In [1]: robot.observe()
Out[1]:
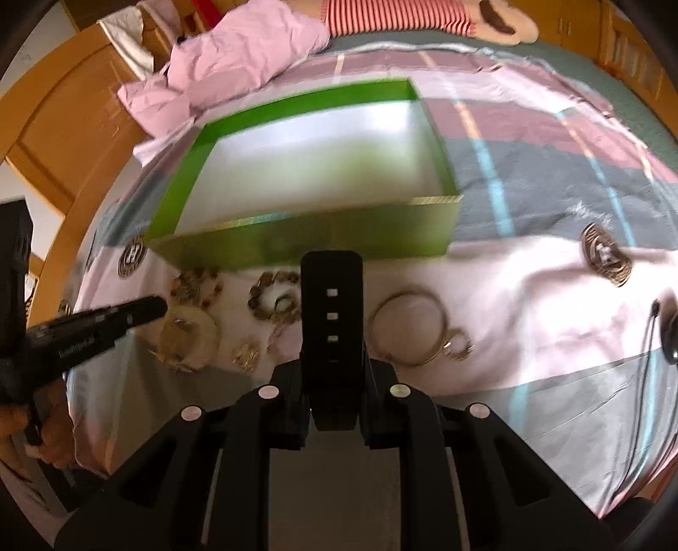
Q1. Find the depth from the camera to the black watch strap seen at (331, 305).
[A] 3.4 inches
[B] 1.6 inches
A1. A

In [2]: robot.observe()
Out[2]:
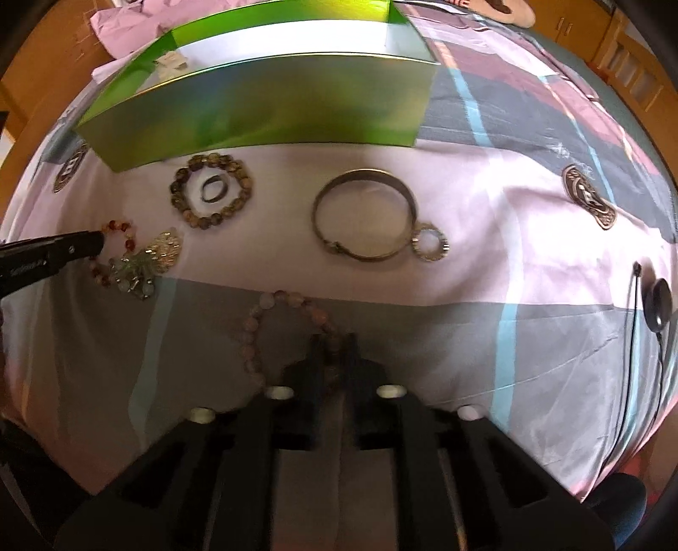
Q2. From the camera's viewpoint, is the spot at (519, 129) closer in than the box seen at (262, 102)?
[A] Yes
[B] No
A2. B

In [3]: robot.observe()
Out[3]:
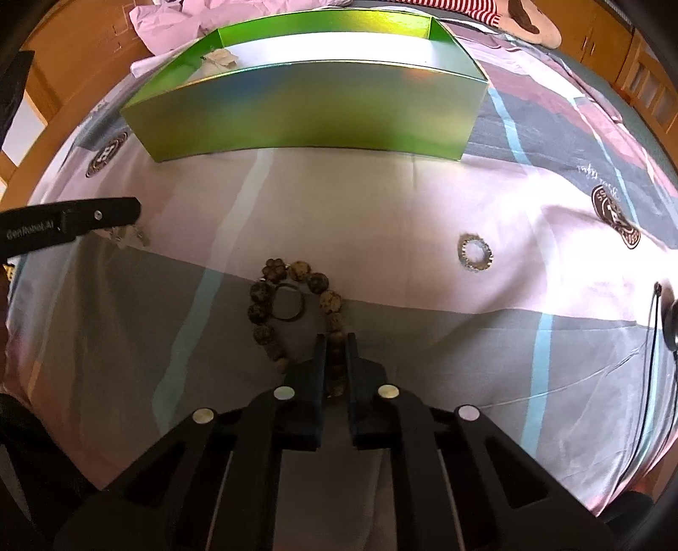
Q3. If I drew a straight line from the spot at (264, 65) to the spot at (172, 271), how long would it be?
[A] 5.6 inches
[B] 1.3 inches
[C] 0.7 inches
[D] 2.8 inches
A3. A

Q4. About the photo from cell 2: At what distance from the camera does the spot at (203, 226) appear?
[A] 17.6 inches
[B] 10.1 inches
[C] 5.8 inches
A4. C

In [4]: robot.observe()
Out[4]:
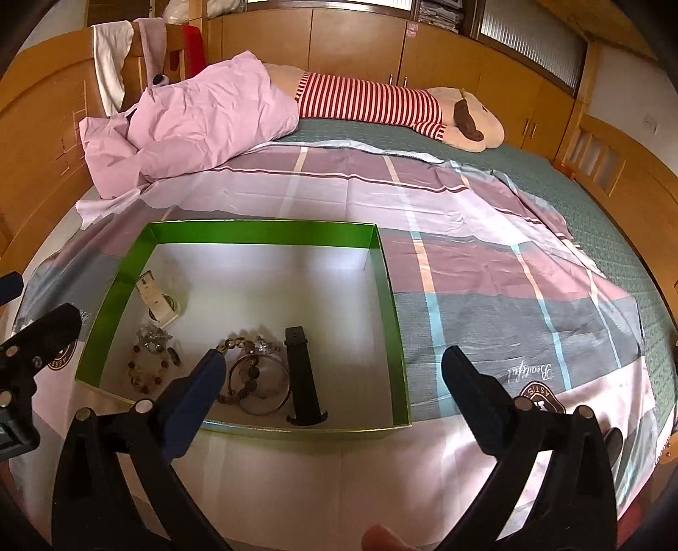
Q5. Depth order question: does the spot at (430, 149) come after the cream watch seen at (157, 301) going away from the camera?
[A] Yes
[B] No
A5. A

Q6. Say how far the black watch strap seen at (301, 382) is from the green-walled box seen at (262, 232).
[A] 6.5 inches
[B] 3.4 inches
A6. A

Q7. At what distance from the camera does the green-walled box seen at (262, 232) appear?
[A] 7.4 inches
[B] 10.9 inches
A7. B

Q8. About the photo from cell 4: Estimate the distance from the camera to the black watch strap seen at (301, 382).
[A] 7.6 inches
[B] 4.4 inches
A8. A

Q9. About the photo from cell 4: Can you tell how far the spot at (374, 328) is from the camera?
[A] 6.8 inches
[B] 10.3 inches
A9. B

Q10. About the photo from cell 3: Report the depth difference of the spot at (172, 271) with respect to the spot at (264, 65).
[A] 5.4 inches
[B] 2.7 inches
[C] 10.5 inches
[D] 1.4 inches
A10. D

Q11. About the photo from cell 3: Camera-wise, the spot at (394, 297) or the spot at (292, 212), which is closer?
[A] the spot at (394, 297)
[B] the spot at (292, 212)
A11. A

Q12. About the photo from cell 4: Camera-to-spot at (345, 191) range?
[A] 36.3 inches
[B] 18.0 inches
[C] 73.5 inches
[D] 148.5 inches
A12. B

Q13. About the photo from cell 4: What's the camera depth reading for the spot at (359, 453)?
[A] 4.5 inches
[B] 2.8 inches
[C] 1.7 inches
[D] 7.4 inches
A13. D

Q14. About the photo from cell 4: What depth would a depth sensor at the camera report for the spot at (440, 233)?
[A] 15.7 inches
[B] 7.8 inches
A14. A

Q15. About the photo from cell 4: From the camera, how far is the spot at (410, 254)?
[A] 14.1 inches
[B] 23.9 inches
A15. A

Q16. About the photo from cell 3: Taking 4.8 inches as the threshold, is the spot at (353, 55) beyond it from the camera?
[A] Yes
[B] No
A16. A

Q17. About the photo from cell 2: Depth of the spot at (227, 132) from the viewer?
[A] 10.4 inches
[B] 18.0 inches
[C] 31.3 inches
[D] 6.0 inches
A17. D

